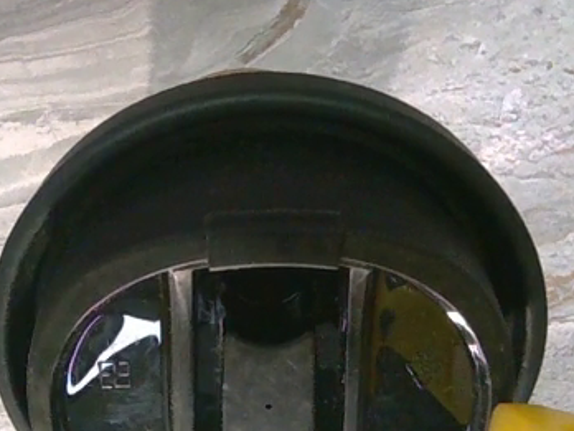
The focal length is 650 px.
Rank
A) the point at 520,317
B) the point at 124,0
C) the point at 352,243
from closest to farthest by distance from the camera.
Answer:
the point at 352,243, the point at 520,317, the point at 124,0

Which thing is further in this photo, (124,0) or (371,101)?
(124,0)

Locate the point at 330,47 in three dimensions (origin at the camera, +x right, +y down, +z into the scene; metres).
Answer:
(0.012, -0.046, 0.178)

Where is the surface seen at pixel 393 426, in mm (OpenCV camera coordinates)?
(15, 30, 95)

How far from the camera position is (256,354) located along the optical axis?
0.088 meters

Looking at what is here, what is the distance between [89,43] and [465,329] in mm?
129

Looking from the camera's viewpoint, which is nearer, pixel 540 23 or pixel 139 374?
pixel 139 374

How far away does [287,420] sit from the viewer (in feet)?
0.304

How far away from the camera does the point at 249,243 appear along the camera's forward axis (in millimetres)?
75

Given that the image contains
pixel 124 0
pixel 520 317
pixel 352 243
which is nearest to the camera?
pixel 352 243

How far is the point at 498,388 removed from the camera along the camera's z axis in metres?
0.094

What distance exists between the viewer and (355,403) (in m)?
0.092

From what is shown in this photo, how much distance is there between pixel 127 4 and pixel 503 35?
102mm

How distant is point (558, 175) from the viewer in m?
0.199

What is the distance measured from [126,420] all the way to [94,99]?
0.110 meters

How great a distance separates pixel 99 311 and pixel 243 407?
24mm

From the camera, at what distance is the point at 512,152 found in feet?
0.640

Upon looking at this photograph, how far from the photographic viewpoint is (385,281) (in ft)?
0.276

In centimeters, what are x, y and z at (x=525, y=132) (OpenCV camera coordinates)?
(6.8, -2.4, 19.3)

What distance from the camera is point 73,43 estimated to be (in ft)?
0.557

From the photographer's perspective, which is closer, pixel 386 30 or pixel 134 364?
pixel 134 364

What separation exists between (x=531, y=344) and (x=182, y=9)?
0.392 ft

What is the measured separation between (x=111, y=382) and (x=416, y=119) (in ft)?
0.181
